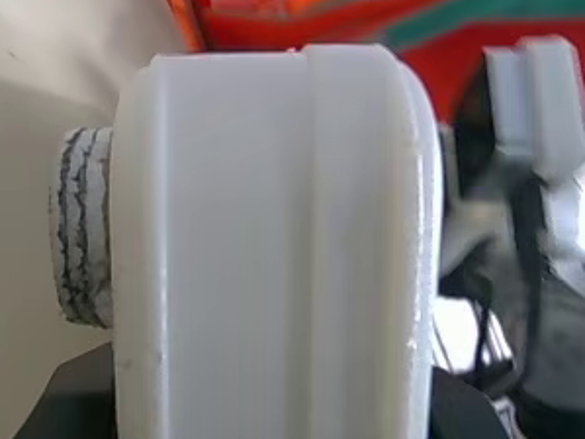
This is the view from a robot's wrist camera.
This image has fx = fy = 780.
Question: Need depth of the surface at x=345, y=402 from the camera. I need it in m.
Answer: 0.063 m

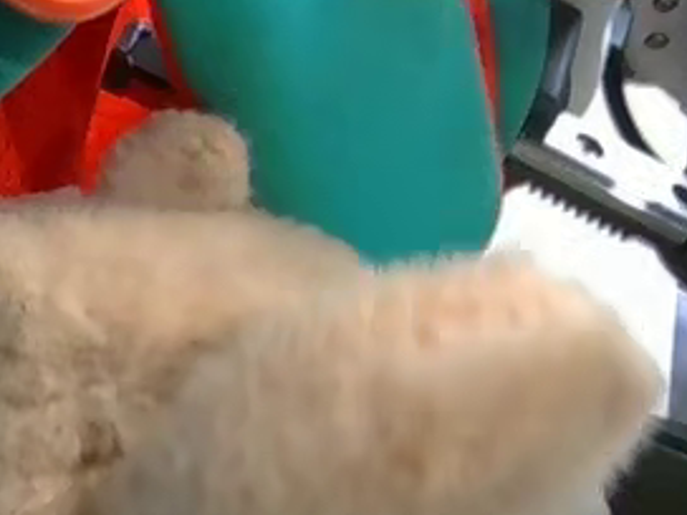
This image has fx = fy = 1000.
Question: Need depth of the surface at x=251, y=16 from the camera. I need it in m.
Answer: 0.119 m

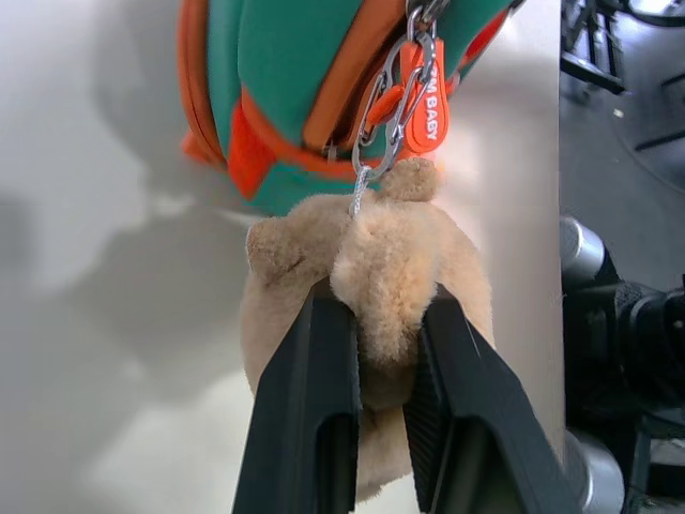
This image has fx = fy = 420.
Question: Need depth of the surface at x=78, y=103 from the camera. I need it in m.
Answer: 0.241 m

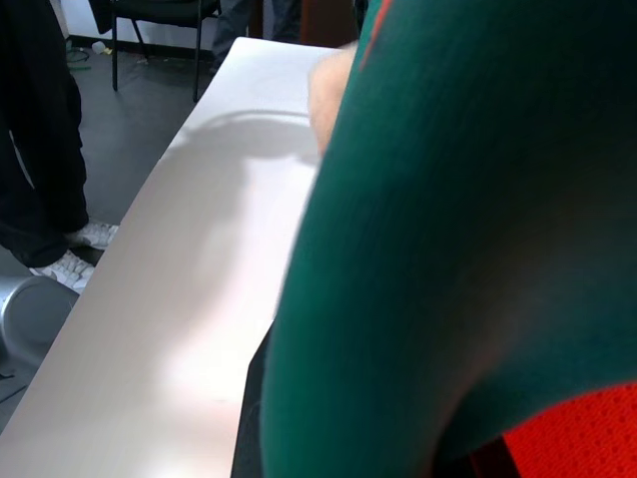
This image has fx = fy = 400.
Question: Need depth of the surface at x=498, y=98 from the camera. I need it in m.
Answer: 0.050 m

